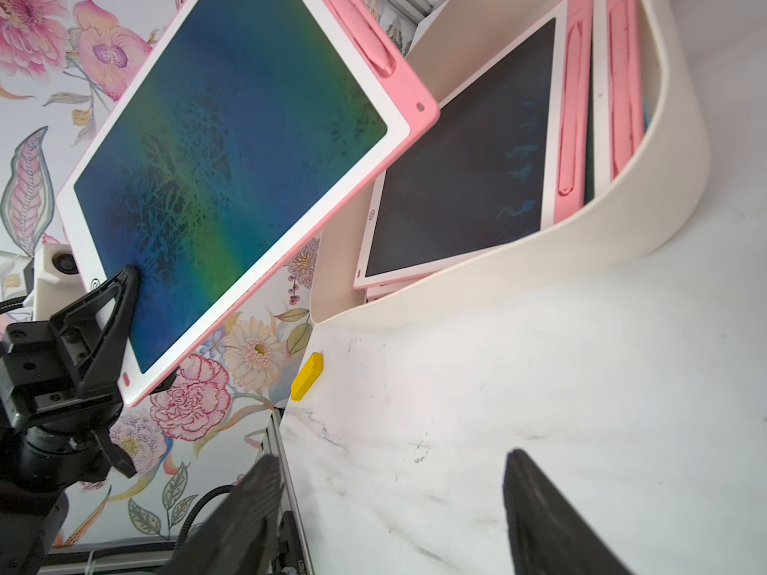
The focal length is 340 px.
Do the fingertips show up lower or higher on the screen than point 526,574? higher
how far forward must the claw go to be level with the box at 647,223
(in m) 0.093 m
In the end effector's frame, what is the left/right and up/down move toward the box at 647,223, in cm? 12.1 cm right; 4.3 cm up
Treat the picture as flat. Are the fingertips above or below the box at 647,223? below
